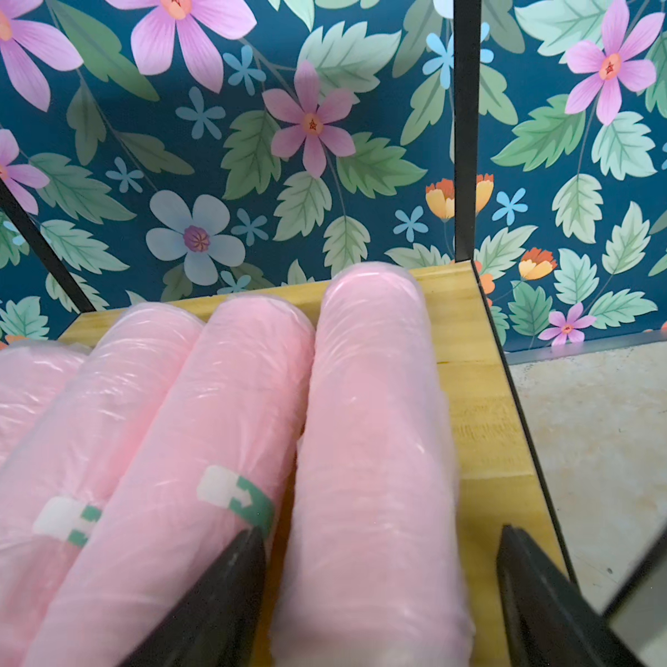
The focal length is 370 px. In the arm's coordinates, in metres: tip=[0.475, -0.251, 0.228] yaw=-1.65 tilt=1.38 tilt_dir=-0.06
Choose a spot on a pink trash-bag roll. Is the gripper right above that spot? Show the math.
Pink trash-bag roll: pixel (373, 593)
Spot straight below the gripper: (387, 546)
Gap right in the picture ≈ -0.001 m
Gap up in the picture ≈ -0.014 m
Picture right, in the arm's axes = (cos(yaw), sin(yaw)) = (cos(-1.65), sin(-1.65)) = (-0.079, -0.997)
Picture up, in the arm's axes = (-sin(yaw), cos(yaw)) = (0.997, -0.079)
Move = gap right × picture right + gap up × picture up = -0.001 × (-0.079, -0.997) + (-0.014) × (0.997, -0.079) = (-0.014, 0.002) m
New position = tip + move = (0.475, -0.251) + (-0.014, 0.002) = (0.461, -0.249) m
Distance to move = √((-0.014)² + 0.002²) = 0.014 m
Lined up (within 0.02 m)? 0.014 < 0.02, so yes
